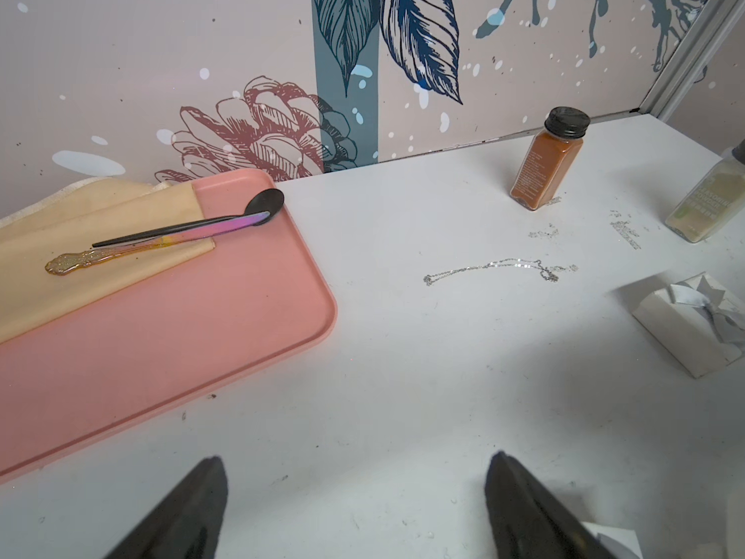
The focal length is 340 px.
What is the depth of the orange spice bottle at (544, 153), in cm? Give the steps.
Real size ≈ 4.8 cm
Edges: (531, 146), (568, 167)
Size in pixels = √((568 - 531)² + (167 - 146)²) = 43 px
Depth = focal length · real size / size in pixels = 340 · 4.8 / 43 = 38.0 cm
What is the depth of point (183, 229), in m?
0.378
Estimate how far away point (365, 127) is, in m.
0.484
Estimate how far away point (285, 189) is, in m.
0.445
